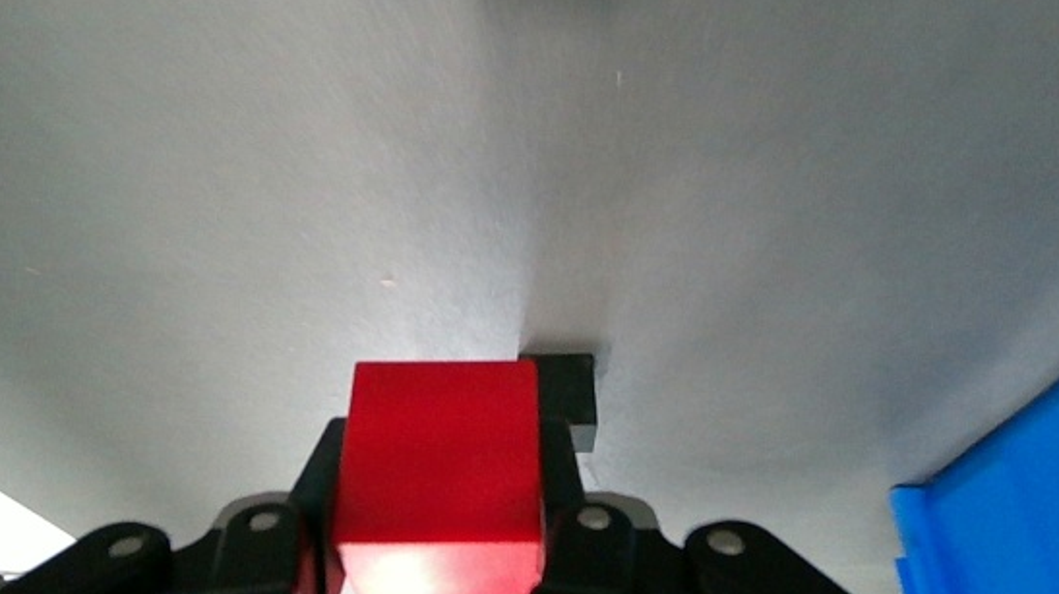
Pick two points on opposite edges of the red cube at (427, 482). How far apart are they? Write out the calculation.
Actual span ≈ 3.4 cm
Endpoints: (339, 482), (539, 482)
Span in pixels = 539 - 339 = 200 px
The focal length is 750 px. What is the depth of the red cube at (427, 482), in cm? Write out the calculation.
Distance from the camera = focal length * actual span / span in pixels = 750 * 3.4 / 200 = 12.8 cm
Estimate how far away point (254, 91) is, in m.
0.212
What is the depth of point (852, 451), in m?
0.437
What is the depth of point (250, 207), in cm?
25.4
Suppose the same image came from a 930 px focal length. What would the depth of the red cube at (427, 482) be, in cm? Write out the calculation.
Distance from the camera = focal length * actual span / span in pixels = 930 * 3.4 / 200 = 15.8 cm
